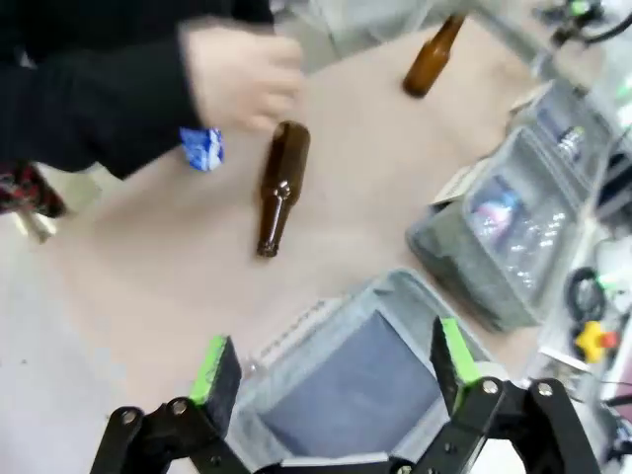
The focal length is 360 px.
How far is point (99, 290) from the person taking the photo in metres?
0.39

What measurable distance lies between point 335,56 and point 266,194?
5.942 ft

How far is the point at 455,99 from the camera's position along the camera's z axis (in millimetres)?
663

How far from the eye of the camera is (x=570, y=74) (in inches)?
50.60

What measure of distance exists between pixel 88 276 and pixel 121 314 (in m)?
0.07

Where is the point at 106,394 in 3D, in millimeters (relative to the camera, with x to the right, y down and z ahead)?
(-251, 182, 349)

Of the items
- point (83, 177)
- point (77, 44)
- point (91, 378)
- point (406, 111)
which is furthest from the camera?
point (83, 177)

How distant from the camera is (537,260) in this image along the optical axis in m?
0.50

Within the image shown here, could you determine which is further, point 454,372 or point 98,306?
point 98,306

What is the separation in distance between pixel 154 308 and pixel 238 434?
0.18 m

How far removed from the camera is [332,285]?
0.46 meters

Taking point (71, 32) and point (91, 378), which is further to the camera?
point (91, 378)

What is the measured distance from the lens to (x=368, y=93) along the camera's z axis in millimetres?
606

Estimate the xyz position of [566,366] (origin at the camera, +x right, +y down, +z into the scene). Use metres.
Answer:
(0.524, 0.261, 0.591)

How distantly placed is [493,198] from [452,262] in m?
0.20

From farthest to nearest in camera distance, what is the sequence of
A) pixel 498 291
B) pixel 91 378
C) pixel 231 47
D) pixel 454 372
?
1. pixel 498 291
2. pixel 91 378
3. pixel 231 47
4. pixel 454 372

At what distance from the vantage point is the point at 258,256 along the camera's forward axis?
0.45 metres

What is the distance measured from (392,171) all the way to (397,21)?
2265mm

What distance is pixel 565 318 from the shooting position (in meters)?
0.71

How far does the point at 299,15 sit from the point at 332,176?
80.60 inches

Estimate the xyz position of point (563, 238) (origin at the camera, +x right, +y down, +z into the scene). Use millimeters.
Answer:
(438, -7, 531)

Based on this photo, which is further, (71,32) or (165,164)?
(165,164)

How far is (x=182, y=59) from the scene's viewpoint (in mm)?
240
